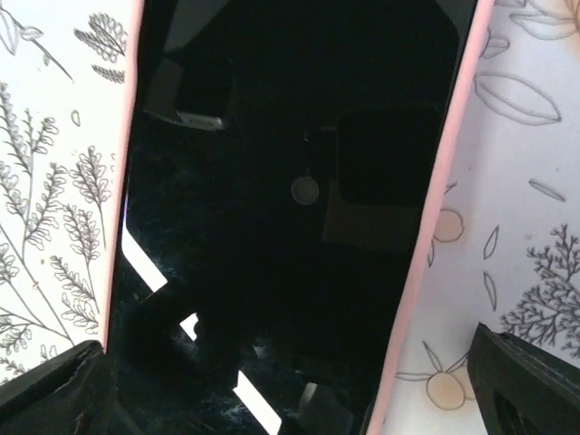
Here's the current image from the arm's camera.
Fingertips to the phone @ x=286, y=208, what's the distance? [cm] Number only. 3.7
